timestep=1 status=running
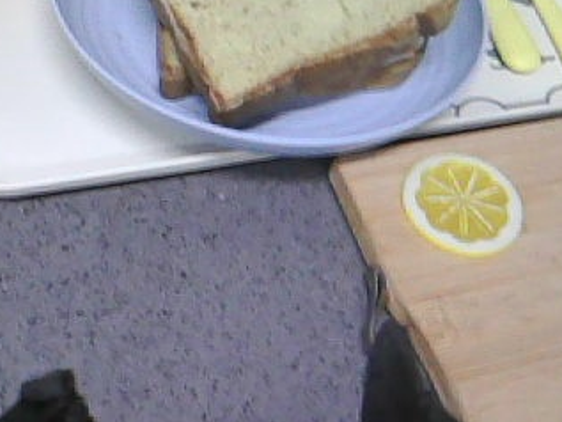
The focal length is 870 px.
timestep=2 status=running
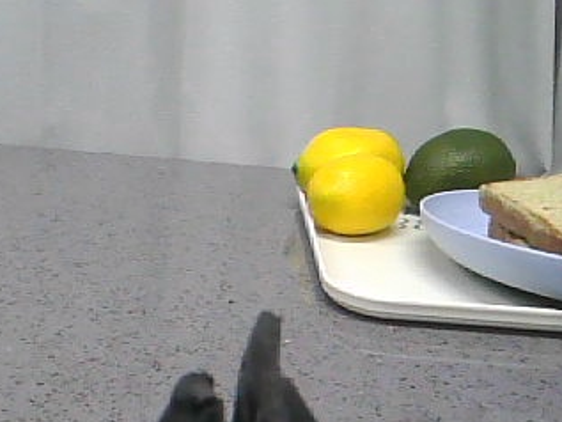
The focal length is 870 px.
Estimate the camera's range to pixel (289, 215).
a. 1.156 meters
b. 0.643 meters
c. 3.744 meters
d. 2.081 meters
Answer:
b
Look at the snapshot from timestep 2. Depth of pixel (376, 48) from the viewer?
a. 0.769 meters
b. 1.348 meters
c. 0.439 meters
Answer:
a
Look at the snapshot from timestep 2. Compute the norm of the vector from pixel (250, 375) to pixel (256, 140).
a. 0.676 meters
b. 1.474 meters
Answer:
a
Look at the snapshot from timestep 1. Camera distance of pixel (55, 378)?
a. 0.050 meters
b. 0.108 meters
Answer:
b
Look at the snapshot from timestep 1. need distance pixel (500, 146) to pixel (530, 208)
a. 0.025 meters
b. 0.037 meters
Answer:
b
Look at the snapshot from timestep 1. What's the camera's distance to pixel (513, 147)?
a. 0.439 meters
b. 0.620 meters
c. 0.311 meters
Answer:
a
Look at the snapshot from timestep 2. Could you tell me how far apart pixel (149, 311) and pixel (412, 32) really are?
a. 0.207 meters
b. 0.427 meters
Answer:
b
